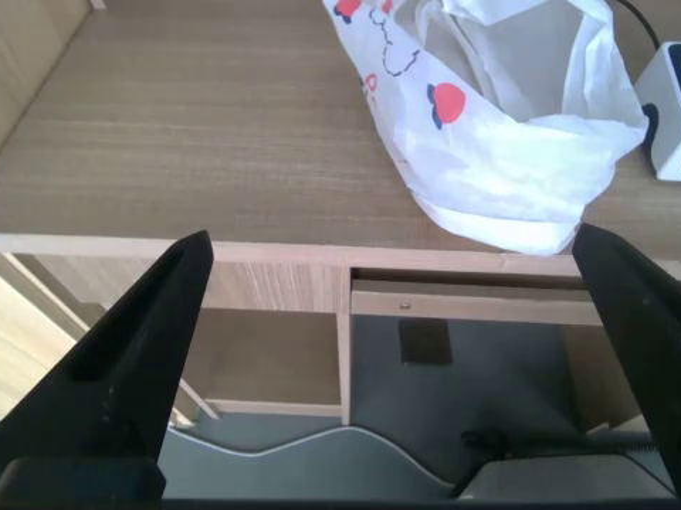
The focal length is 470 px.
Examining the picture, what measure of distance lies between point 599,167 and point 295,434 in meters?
0.843

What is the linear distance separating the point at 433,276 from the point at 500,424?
684 millimetres

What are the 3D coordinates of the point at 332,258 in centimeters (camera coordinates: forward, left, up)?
(38.0, 0.6, -0.4)

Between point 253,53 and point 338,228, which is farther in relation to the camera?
point 253,53

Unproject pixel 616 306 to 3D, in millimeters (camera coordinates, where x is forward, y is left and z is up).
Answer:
(108, -65, -12)

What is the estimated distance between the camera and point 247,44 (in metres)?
0.529

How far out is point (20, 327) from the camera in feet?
1.851

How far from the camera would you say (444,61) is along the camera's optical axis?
494 mm

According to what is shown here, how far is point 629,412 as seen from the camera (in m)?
0.845

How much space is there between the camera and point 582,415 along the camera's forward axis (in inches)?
38.63

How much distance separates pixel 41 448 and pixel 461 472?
3.304 feet

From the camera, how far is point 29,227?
0.386 m

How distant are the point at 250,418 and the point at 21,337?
1.712 ft

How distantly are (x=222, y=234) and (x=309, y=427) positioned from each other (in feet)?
2.370

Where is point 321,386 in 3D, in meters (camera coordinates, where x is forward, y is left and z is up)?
(0.913, 0.036, -0.258)

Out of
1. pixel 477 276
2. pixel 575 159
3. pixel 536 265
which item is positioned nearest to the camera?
pixel 575 159

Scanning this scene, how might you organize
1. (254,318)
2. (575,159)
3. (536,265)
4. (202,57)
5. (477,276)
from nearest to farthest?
1. (575,159)
2. (536,265)
3. (477,276)
4. (202,57)
5. (254,318)

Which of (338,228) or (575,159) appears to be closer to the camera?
(575,159)

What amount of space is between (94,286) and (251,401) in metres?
0.493

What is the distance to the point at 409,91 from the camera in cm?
32.8

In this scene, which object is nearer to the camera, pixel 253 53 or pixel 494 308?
pixel 494 308

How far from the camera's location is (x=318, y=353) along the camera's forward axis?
0.949m

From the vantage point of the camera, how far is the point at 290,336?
968 millimetres
